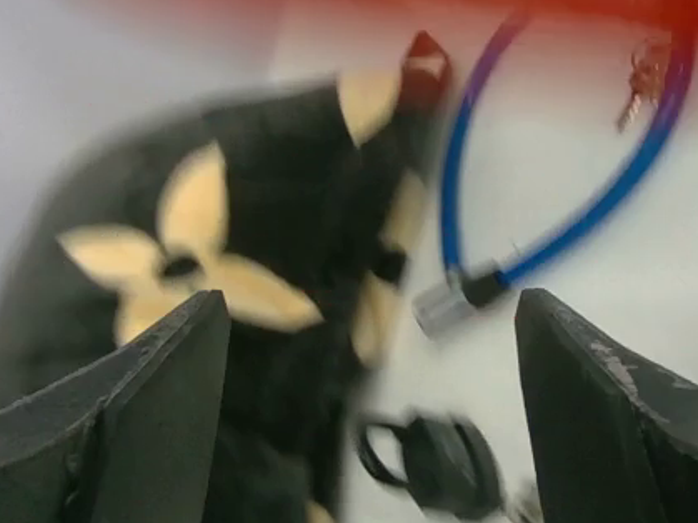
the surface at (355,89) / the surface at (432,59) distance (inches) = 4.0
camera-to-surface at (139,114) distance (inches) = 29.5
the surface at (550,318) depth value (inches) = 4.7
viewer distance to the surface at (109,433) (inches) = 3.3
the surface at (262,225) z distance from camera (inches) = 18.3
front-most of the surface at (432,59), the surface at (232,179) = surface at (232,179)
d(the surface at (109,433), the surface at (139,114)) (inches) = 28.1
